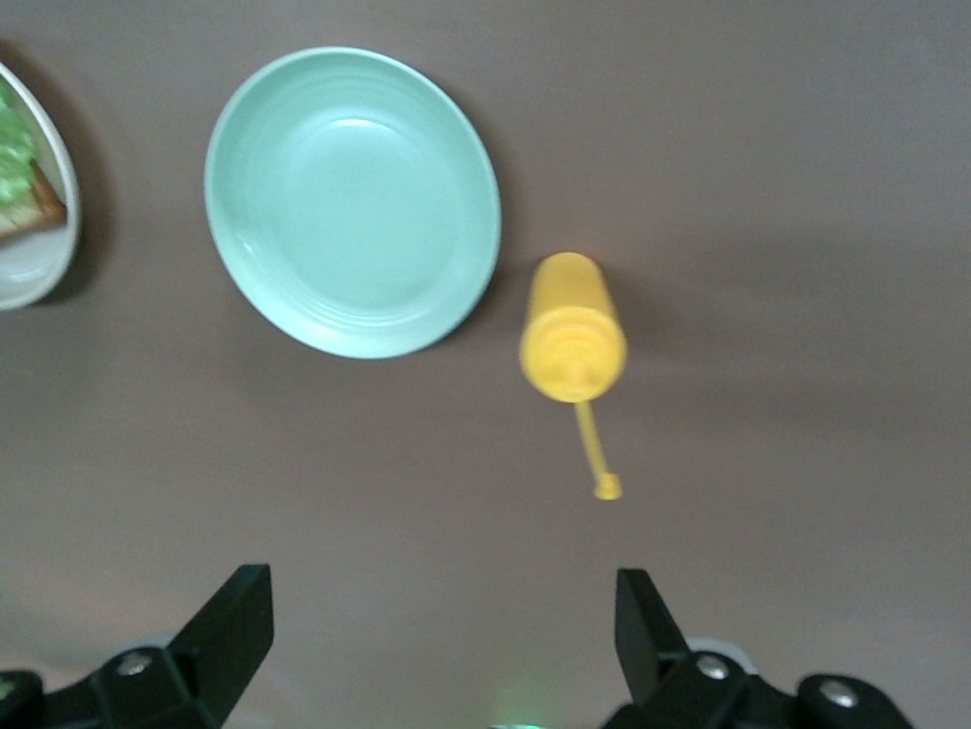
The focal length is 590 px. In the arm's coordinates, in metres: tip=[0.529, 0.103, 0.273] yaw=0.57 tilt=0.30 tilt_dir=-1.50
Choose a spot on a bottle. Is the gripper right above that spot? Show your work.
Bottle: pixel (572, 325)
Spot straight below the gripper: (526, 307)
Offset right in the picture ≈ 0.032 m
Offset up in the picture ≈ 0.034 m (as if seen from straight overhead; perspective puts the point's pixel below the landing spot)
Picture right, in the arm's axes = (cos(yaw), sin(yaw)) = (cos(0.57), sin(0.57)) = (0.842, 0.540)
Picture up, in the arm's axes = (-sin(yaw), cos(yaw)) = (-0.540, 0.842)
Move = offset right × picture right + offset up × picture up = 0.032 × (0.842, 0.540) + 0.034 × (-0.540, 0.842) = (0.009, 0.046) m
New position = tip + move = (0.529, 0.103) + (0.009, 0.046) = (0.538, 0.149) m
Length of the move = √(0.009² + 0.046²) = 0.047 m
Lined up (within 0.02 m)? 0.047 ≥ 0.02, so no
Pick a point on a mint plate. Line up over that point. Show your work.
Mint plate: pixel (351, 201)
Spot straight below the gripper: (526, 307)
Offset right in the picture ≈ -0.120 m
Offset up in the picture ≈ 0.074 m
Picture right, in the arm's axes = (cos(yaw), sin(yaw)) = (cos(0.57), sin(0.57)) = (0.842, 0.540)
Picture up, in the arm's axes = (-sin(yaw), cos(yaw)) = (-0.540, 0.842)
Move = offset right × picture right + offset up × picture up = -0.120 × (0.842, 0.540) + 0.074 × (-0.540, 0.842) = (-0.141, -0.002) m
New position = tip + move = (0.529, 0.103) + (-0.141, -0.002) = (0.388, 0.101) m
Length of the move = √((-0.141)² + (-0.002)²) = 0.141 m
Lined up to begin with (within 0.02 m)? 0.141 ≥ 0.02, so no
